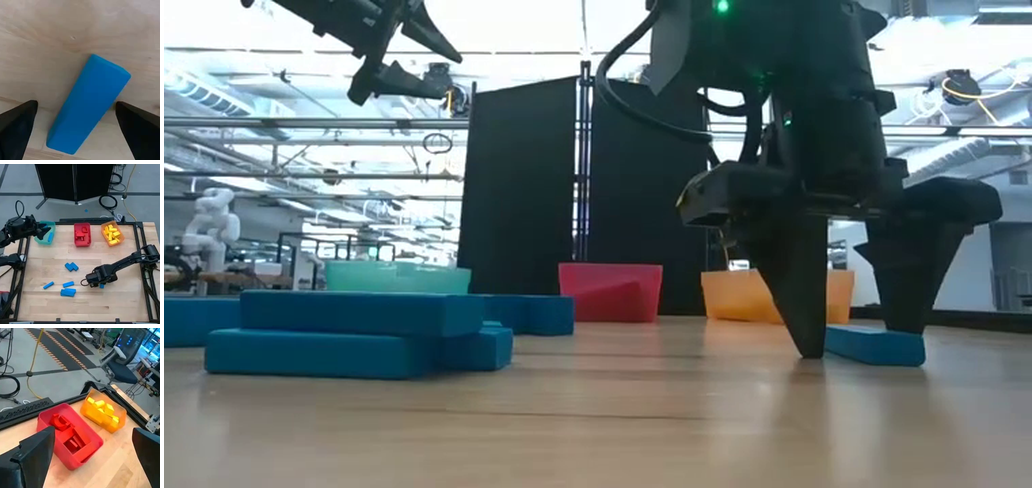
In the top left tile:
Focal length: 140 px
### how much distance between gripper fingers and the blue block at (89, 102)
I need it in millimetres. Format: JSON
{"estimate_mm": 21}

